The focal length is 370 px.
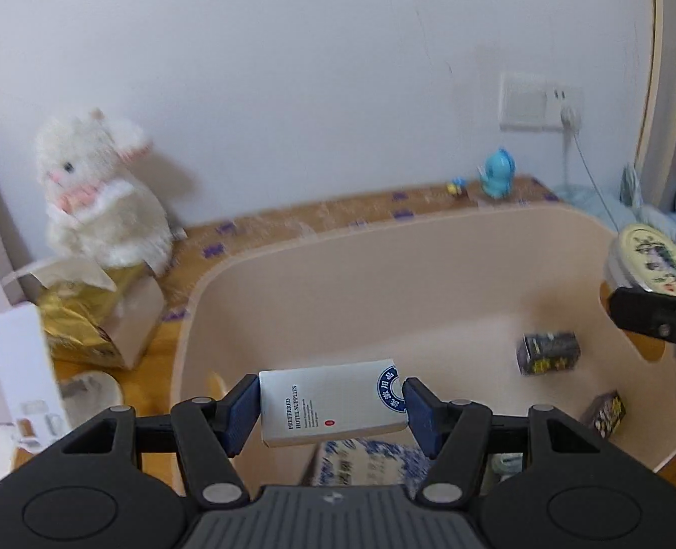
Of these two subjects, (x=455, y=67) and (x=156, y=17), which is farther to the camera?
(x=455, y=67)

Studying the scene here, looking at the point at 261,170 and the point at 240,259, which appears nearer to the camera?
the point at 240,259

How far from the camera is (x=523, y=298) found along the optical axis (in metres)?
0.308

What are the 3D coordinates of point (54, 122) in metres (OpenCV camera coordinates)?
(-0.322, -0.180, 0.312)

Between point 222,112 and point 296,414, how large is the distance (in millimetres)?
423

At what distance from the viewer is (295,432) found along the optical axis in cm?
13.4

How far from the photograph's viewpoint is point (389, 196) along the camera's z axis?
53.5cm

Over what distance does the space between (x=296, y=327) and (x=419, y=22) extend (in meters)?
0.422

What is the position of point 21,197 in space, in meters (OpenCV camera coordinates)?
(-0.486, -0.128, 0.415)

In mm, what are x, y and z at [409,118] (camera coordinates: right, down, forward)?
(100, -221, 494)

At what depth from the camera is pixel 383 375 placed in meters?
0.149

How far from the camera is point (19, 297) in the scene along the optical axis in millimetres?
431

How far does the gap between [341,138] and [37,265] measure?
0.403 m

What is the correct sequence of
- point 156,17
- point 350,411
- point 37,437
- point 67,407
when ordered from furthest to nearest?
1. point 156,17
2. point 67,407
3. point 37,437
4. point 350,411

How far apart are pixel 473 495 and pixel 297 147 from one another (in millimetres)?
490

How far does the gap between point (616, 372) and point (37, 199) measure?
2.399 feet

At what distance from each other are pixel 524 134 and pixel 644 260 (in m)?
0.492

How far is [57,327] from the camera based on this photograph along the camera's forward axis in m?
0.294

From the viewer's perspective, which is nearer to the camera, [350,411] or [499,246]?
[350,411]

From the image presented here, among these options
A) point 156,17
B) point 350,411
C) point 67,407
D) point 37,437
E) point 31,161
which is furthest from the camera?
point 31,161

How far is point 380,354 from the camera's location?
1.006 feet

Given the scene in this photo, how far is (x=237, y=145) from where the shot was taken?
1.545ft

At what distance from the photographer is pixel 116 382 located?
305 millimetres
